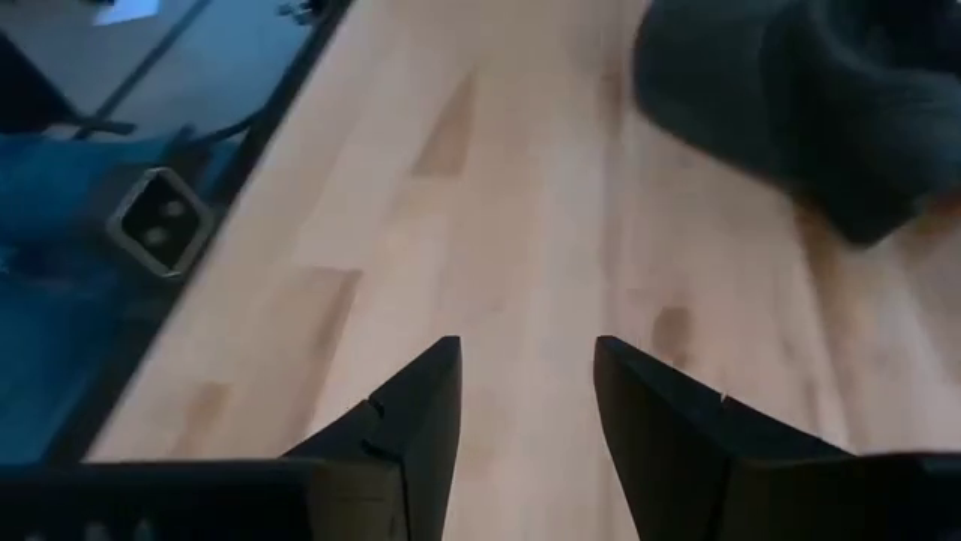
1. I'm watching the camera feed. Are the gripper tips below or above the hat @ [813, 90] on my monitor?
The gripper tips appear below the hat @ [813, 90] in the camera image.
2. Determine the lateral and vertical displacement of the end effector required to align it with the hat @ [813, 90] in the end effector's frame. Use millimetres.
The sideways and vertical offset from the gripper's axis to the hat @ [813, 90] is 150 millimetres to the right and 56 millimetres up.
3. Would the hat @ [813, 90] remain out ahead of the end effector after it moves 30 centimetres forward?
no
